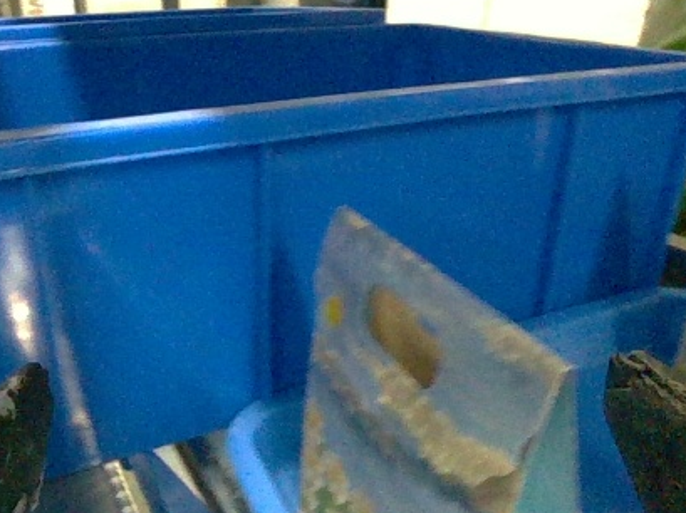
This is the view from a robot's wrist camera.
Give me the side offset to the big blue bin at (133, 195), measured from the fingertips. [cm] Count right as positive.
-6.8
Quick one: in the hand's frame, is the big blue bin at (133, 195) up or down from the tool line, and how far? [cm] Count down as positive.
6.1
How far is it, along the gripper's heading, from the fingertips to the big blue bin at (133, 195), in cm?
17.5
